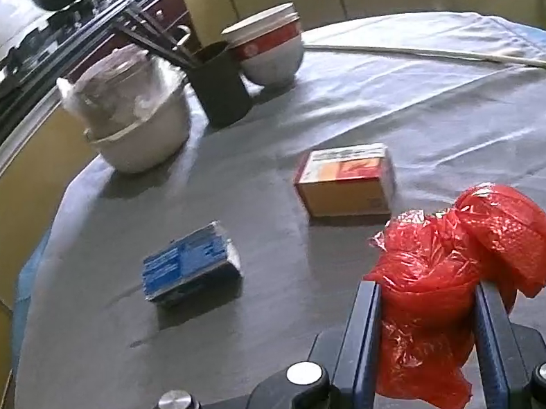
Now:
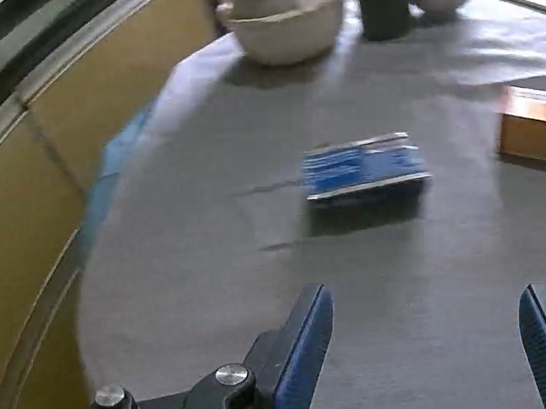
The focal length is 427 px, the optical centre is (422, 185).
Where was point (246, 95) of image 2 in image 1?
[118, 205]
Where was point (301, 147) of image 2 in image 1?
[155, 248]
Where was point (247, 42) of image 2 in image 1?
[111, 158]
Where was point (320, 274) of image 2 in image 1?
[168, 361]
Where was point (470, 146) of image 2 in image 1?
[288, 216]
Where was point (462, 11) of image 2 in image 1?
[300, 75]
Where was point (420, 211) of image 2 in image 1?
[241, 290]
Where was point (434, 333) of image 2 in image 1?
hidden
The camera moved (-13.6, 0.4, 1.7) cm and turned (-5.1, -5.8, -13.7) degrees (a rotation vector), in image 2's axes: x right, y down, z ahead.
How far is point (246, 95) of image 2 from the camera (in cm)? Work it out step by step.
In image 1: (118, 205)
Lens distortion: too large to triangulate
Estimated depth: about 48.8 cm
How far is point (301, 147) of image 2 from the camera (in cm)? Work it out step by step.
In image 1: (155, 248)
Lens distortion: too large to triangulate
Estimated depth: about 41.3 cm
